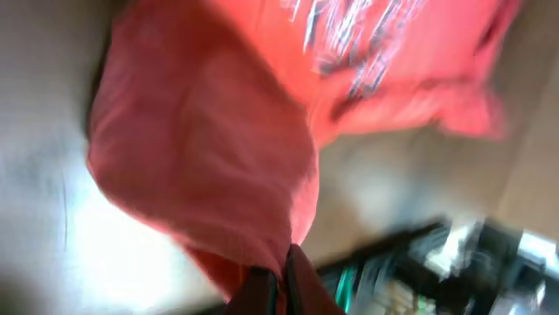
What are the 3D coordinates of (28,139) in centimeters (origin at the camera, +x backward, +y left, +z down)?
(-17.7, 16.0, -1.2)

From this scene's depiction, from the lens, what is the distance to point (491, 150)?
65.4 centimetres

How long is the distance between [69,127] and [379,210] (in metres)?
0.411

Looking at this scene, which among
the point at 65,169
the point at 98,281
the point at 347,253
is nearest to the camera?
the point at 65,169

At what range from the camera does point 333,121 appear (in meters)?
0.322

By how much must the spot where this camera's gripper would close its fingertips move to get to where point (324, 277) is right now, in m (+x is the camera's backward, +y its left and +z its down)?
(-0.295, -0.060, 0.131)

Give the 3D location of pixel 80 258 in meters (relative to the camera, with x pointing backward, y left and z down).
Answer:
(-0.218, 0.156, 0.078)

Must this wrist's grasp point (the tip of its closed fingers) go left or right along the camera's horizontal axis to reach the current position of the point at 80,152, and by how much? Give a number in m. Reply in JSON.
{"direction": "left", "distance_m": 0.139}

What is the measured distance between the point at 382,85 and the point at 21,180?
1.162ft

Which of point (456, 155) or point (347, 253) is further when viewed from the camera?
point (456, 155)

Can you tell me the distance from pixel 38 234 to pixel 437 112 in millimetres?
502

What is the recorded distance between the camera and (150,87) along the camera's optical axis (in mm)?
183

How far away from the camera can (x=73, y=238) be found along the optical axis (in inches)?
8.29

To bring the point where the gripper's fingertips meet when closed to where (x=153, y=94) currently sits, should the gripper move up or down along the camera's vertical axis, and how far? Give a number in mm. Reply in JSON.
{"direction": "up", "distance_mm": 75}

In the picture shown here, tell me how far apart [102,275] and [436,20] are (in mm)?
462

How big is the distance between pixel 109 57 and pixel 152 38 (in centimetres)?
3.1

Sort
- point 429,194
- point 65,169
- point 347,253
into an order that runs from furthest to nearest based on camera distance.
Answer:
point 429,194 > point 347,253 > point 65,169

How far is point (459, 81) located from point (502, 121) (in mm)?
281

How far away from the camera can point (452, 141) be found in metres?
0.524

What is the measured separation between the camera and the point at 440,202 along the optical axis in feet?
1.911

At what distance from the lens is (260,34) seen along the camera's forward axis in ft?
0.787

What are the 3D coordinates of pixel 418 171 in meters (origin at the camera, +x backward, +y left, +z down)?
(-0.485, -0.235, 0.022)

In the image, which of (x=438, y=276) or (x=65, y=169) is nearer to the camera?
(x=65, y=169)

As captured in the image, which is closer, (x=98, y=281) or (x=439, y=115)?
(x=98, y=281)

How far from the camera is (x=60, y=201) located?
19.8 cm

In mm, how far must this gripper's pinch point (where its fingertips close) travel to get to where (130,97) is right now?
148

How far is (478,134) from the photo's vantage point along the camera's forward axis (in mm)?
581
